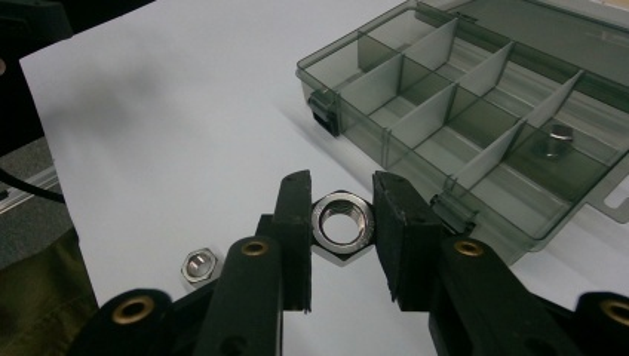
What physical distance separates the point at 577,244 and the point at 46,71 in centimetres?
51.6

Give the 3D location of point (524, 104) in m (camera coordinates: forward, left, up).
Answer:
(0.248, -0.164, 0.057)

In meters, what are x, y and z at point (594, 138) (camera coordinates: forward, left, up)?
(0.223, -0.196, 0.028)

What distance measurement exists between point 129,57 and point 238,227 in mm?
271

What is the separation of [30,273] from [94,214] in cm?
9.3

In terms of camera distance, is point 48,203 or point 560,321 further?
point 48,203

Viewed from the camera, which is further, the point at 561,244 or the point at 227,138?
the point at 227,138

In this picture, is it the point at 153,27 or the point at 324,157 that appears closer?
the point at 324,157

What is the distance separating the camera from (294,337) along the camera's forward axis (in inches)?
6.93

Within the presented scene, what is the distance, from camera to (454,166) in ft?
0.740

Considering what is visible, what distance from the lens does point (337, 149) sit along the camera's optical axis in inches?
9.78

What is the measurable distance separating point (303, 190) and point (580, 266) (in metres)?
0.181

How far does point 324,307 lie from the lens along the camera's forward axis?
0.183 m

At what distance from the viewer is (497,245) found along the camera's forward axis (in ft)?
0.549

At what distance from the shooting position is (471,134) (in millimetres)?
231

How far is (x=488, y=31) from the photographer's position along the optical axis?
244mm

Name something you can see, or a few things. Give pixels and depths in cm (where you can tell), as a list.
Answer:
- hex bolt (554, 138): 18.0 cm
- steel hex nut (341, 223)

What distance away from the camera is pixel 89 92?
0.331m
